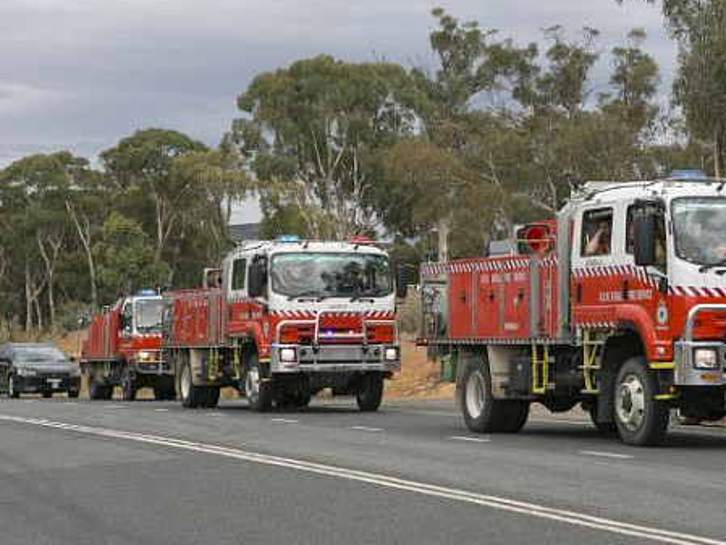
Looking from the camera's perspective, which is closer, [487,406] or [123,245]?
[487,406]

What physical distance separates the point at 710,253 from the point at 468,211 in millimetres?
42189

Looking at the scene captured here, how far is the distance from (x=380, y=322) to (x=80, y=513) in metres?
14.8

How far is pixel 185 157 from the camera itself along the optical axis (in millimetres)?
75824

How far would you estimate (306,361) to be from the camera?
2610cm

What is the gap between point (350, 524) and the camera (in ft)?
35.7

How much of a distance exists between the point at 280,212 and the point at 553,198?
1493 cm

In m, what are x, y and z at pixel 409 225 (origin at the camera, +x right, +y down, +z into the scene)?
(2.05, -2.05, 72.07)

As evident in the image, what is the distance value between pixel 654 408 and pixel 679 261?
1.58 metres

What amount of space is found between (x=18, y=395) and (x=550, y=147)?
74.5 ft

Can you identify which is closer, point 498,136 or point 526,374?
point 526,374

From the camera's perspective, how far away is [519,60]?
6703 cm

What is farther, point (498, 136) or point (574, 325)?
point (498, 136)

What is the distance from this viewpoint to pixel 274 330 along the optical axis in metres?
26.1

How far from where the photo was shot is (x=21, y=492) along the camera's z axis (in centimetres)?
1354

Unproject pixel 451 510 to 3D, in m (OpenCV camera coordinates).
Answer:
(0.62, 1.66, 11.58)

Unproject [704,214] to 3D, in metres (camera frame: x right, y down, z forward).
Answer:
(3.46, -0.59, 16.68)

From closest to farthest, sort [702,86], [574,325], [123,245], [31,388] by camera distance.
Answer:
[574,325] → [702,86] → [31,388] → [123,245]

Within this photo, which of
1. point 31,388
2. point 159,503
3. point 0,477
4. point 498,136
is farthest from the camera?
point 498,136

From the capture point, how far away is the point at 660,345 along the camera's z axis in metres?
16.5

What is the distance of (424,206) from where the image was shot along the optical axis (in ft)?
199

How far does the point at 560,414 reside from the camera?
90.6 ft

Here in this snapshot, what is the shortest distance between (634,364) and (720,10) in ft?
58.8
